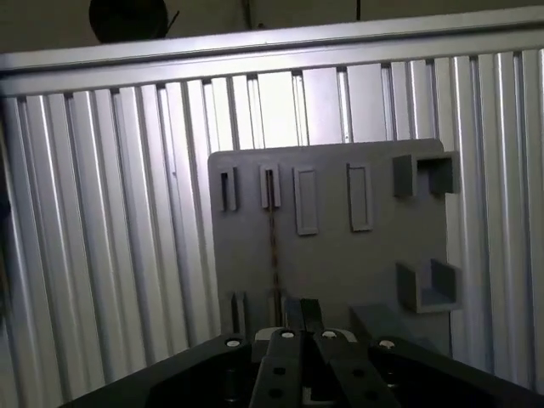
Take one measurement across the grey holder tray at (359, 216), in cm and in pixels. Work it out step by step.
Actual size ≈ 20.6 cm
Edges: (214, 249), (446, 246)
Apparent size = sqrt((446 - 214)^2 + (249 - 246)^2) = 232 px
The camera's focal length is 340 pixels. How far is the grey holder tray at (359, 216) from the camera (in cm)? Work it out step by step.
Distance from the camera = focal length * actual size / apparent size = 340 * 20.6 / 232 = 30.2 cm
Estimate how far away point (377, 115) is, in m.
0.294
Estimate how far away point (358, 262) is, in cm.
29.6
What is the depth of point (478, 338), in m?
0.312
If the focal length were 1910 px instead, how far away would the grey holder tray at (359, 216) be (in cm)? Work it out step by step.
Distance from the camera = focal length * actual size / apparent size = 1910 * 20.6 / 232 = 169.6 cm
